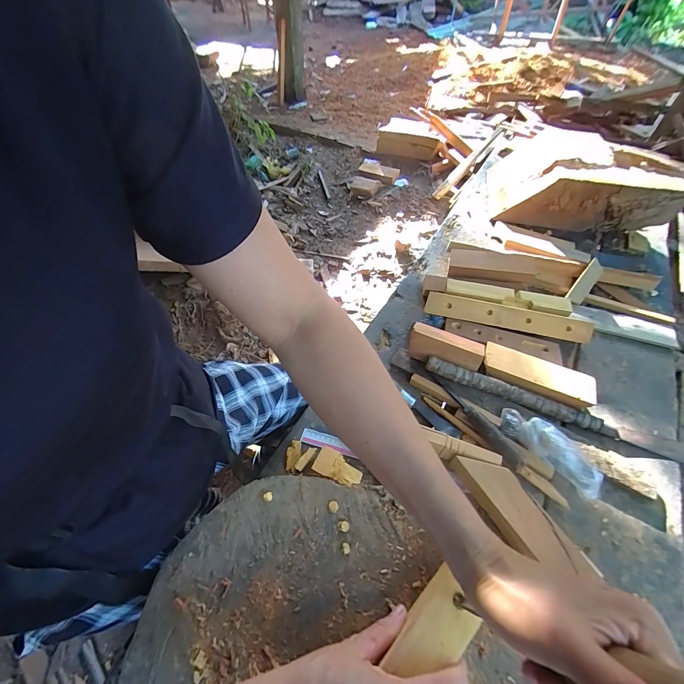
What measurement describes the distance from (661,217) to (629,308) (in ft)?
1.14

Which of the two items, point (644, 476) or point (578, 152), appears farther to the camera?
point (578, 152)

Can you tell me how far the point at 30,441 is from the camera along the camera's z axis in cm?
17.5

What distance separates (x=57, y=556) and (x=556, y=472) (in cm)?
70.5

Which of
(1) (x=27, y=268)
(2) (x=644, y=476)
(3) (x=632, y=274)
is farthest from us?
(3) (x=632, y=274)

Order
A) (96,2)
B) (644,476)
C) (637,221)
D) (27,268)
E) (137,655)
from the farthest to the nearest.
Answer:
(637,221) > (644,476) > (137,655) > (27,268) > (96,2)

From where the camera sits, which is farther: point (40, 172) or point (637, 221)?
point (637, 221)

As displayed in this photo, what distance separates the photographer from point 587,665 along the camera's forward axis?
13.7 centimetres

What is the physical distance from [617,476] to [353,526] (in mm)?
521

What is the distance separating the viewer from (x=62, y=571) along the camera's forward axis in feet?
0.87

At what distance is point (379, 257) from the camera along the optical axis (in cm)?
186.1

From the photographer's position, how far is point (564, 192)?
0.94 meters

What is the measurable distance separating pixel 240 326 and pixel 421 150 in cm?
179.6

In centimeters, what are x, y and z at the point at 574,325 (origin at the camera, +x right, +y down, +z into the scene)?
(52.0, -3.6, 74.6)

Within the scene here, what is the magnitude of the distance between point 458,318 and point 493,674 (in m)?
0.61

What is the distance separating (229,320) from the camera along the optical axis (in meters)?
1.52

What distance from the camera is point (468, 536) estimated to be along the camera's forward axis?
0.21 meters

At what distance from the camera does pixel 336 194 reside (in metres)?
2.28

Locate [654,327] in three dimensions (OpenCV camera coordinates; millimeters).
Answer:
(746, -34, 798)

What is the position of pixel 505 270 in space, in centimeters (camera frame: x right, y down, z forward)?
(42.2, -18.4, 86.3)

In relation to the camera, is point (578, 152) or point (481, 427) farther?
point (578, 152)

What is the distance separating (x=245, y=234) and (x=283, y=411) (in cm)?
47.3

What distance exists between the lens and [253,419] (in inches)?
20.62
